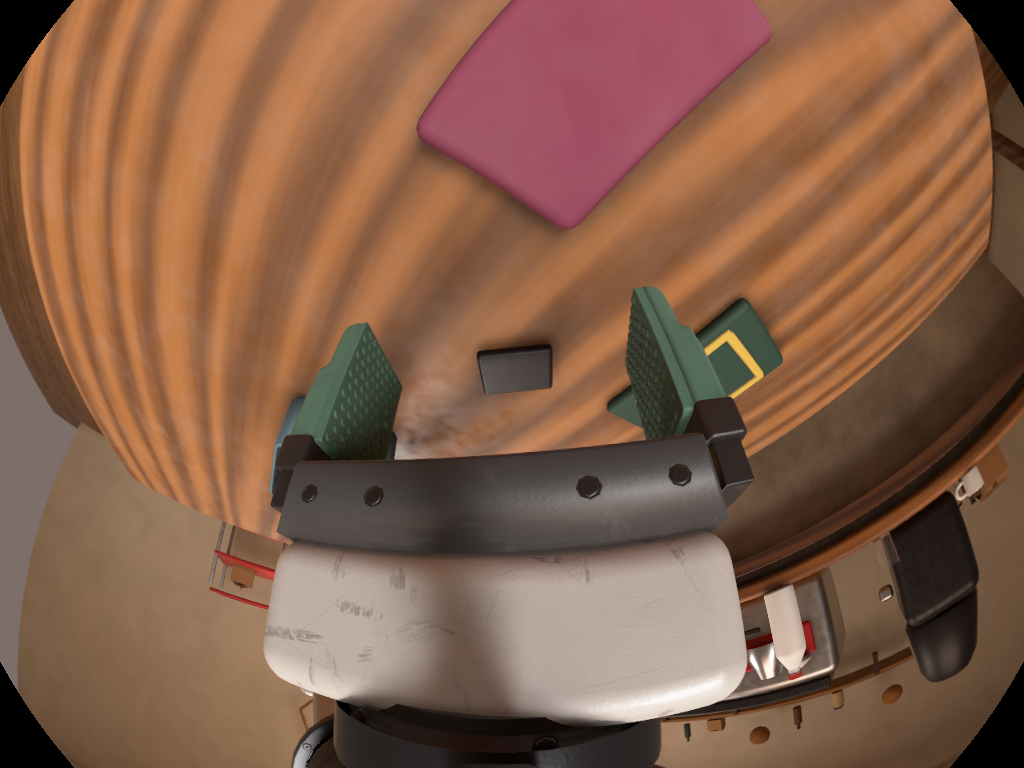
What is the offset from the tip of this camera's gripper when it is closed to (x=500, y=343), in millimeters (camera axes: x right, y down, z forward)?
(-4, -10, 97)

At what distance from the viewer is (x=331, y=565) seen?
0.184 feet

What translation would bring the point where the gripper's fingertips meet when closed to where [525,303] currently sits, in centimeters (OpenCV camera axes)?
(1.2, -3.2, 7.4)

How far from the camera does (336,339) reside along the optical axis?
214 millimetres

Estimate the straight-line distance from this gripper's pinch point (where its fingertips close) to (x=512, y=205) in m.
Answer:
0.078

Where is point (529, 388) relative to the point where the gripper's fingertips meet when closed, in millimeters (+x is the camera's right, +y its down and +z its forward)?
(16, 19, 120)

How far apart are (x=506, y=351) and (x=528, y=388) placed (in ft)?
0.124

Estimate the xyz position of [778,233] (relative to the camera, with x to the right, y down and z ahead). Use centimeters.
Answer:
(16.9, -9.6, 16.4)

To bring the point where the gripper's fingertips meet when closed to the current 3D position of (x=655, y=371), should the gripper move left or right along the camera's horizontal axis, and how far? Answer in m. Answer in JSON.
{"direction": "right", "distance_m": 0.046}

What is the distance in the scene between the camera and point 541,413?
28.7 centimetres

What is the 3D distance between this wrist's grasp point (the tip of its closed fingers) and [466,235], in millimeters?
75

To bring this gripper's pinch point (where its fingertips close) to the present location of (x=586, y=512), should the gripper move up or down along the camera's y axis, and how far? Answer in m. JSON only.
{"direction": "down", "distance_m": 0.039}

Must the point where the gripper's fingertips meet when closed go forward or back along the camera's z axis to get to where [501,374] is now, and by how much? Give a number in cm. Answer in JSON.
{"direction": "forward", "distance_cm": 10.7}

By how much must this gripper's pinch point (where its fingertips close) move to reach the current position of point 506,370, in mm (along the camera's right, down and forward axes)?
(0, 7, 105)

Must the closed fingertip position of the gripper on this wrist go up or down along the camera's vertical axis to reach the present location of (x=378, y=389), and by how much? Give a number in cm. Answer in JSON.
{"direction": "down", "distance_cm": 1.8}

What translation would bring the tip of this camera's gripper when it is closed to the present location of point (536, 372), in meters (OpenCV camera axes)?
(0.020, 0.008, 0.108)

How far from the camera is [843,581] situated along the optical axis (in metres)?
1.620

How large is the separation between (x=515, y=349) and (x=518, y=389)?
1.41 inches

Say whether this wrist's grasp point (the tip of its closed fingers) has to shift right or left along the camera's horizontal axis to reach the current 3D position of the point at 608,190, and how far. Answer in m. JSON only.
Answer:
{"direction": "right", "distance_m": 0.047}

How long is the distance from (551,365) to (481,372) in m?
0.047
